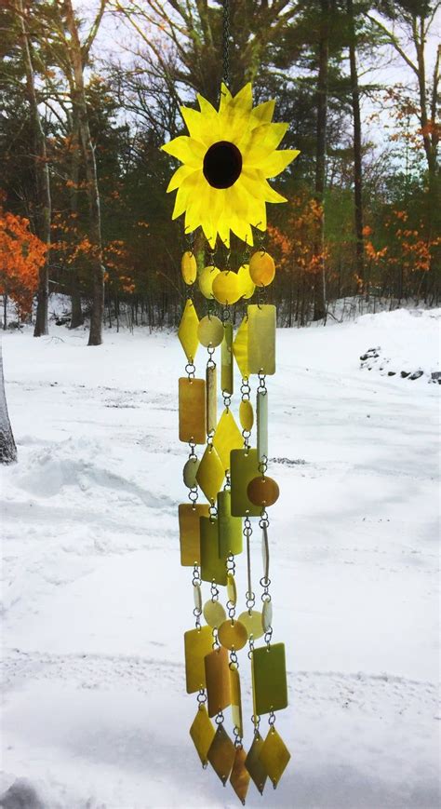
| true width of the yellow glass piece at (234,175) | 110 millimeters |
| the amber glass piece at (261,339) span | 61 millimeters |
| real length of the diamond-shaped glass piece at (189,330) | 59 millimeters |
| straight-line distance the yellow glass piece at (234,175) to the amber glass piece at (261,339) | 148 millimeters |
